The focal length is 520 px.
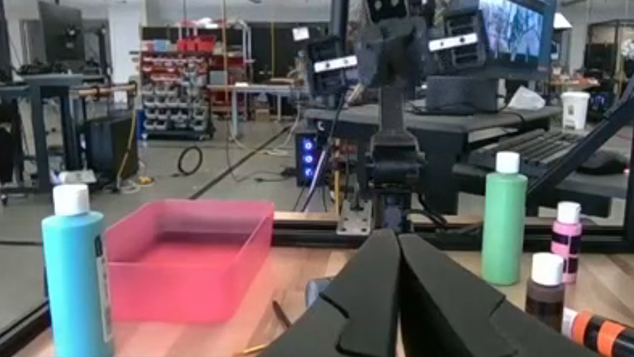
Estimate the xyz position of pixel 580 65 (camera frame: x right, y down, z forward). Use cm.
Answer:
(186.6, -80.5, 355.1)

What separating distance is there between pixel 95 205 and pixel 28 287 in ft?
2.573

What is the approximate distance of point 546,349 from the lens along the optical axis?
0.059 meters

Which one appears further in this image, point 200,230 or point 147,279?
point 200,230

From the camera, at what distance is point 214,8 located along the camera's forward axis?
4.078 metres

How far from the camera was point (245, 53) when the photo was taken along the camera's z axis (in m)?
4.069

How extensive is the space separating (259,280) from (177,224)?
0.583 feet

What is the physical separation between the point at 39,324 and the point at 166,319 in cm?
10.2

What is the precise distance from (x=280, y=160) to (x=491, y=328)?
11.234 feet

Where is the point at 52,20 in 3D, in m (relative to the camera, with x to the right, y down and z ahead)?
(-1.922, -1.157, 3.861)

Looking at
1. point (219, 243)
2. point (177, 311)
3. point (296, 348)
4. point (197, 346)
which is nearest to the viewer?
point (296, 348)

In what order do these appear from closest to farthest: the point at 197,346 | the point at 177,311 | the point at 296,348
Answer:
the point at 296,348
the point at 197,346
the point at 177,311

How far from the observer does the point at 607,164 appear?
2.780ft

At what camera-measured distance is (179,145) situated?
3.842 metres

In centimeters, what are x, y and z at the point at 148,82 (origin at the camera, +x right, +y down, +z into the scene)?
(-127.9, -73.5, 404.3)

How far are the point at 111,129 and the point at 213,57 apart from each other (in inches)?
45.94

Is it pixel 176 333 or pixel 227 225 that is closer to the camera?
pixel 176 333

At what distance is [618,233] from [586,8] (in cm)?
341.4

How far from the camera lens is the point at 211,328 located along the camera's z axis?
0.453 m

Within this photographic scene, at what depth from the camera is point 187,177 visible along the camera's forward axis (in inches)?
124.31

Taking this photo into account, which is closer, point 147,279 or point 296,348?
point 296,348

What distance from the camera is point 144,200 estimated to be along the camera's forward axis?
282.6 centimetres

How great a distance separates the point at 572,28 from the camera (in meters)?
3.512
